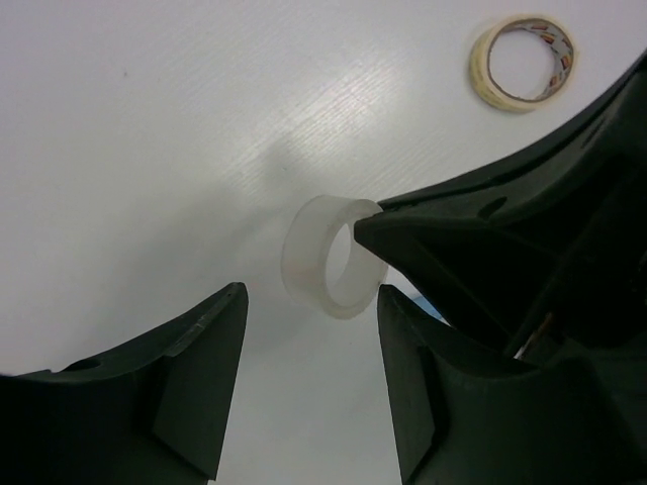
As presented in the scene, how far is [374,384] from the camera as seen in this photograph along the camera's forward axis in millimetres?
360

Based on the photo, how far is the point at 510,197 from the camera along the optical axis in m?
0.10

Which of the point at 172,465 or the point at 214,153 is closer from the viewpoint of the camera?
the point at 172,465

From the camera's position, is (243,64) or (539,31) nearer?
(243,64)

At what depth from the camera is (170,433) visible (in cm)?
7.8

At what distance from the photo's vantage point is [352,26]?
0.32 meters

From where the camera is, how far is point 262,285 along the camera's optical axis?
1.063ft

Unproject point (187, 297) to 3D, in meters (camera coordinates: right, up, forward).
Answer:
(-0.110, -0.039, 0.311)

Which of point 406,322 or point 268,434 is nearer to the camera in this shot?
point 406,322

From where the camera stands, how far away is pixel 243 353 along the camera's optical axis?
32.8 cm

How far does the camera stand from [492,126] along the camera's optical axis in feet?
1.16

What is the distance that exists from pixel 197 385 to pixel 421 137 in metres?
0.30

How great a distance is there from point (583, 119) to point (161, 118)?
27.8 cm

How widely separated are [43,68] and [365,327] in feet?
1.02

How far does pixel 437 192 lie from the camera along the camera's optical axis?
13.7 centimetres

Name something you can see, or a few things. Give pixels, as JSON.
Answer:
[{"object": "beige tape ring", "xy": [523, 61]}]

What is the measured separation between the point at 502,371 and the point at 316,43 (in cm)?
30.6

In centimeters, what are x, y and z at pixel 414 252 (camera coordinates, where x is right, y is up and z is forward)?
(3.2, -0.1, 14.1)
